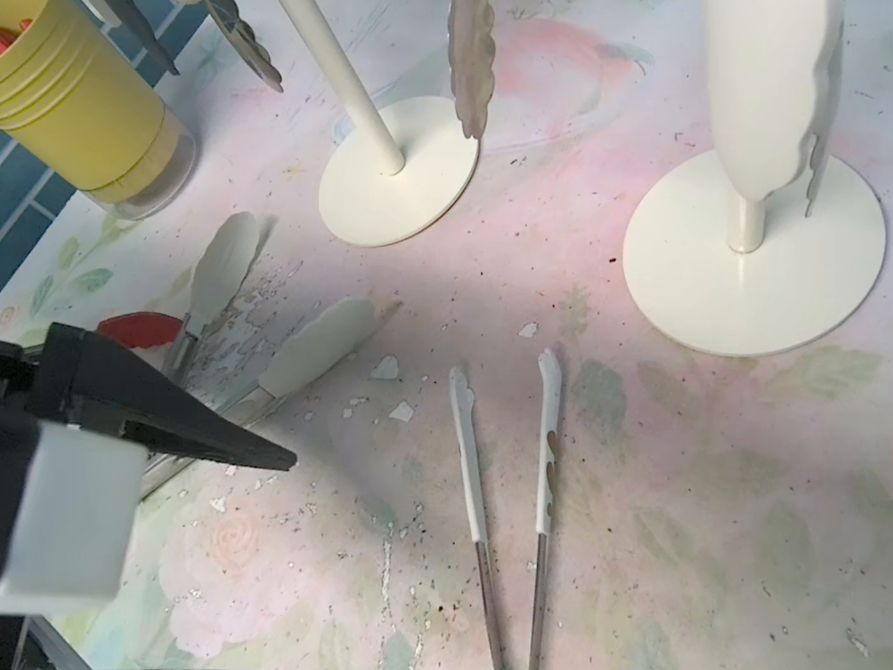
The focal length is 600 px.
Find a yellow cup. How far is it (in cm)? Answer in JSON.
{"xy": [58, 91], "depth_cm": 47.4}
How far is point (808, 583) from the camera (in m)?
0.277
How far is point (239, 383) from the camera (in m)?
0.451
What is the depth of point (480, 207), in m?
0.439
